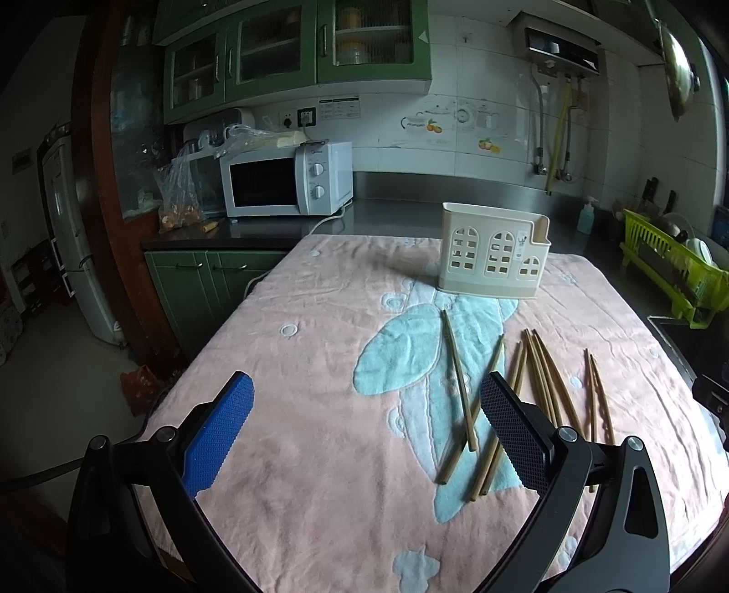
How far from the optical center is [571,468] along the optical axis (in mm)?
47

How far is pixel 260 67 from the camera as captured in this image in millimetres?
697

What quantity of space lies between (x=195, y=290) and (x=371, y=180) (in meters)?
0.859

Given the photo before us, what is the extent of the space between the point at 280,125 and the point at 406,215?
0.741 m

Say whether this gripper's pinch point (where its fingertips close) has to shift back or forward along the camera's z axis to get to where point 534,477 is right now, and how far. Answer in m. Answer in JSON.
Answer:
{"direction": "back", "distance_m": 0.073}

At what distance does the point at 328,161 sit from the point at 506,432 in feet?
2.871

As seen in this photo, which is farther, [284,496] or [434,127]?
[434,127]

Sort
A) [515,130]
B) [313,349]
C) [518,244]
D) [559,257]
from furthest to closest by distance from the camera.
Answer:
1. [515,130]
2. [559,257]
3. [518,244]
4. [313,349]

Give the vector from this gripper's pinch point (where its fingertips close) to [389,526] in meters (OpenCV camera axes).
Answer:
(0.018, 0.153, 0.040)

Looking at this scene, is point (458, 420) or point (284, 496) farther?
point (458, 420)

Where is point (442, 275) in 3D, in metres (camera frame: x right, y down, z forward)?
(0.129, -0.033, 0.471)

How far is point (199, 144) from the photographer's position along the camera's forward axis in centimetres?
95.5

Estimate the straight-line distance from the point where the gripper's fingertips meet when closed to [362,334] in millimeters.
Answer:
253

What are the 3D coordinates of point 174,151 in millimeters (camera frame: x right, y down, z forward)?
(-917, -679, 972)

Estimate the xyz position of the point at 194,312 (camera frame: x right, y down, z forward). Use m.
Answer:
(-0.712, 0.071, 1.003)

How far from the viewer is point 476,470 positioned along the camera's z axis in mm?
211

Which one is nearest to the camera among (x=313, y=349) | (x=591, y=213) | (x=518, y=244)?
(x=313, y=349)

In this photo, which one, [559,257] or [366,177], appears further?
[366,177]

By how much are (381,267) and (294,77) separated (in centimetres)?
73.2

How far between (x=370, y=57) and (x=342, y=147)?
14.98 inches

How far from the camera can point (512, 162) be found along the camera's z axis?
39.73 inches

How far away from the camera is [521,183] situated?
3.432ft

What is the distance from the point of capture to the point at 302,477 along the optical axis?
209mm

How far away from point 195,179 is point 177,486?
1261mm

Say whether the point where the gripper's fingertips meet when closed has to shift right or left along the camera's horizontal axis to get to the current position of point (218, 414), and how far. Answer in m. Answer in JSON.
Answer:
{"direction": "left", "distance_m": 0.049}

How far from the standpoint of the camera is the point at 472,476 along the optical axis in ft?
0.677

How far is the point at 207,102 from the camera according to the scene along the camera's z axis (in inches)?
30.10
